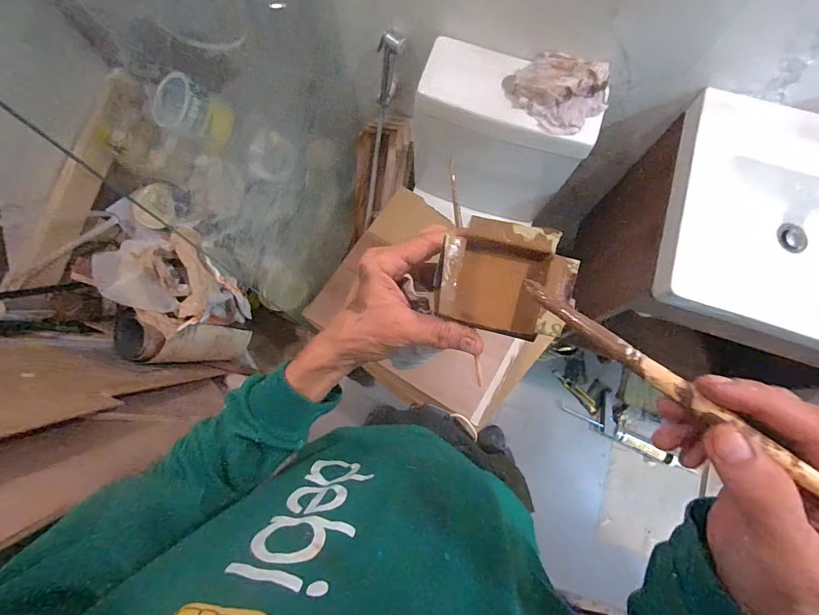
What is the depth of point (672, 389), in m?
0.194
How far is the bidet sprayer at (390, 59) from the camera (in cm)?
98.3
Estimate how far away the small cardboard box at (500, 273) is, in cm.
28.7
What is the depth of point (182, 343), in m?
1.247
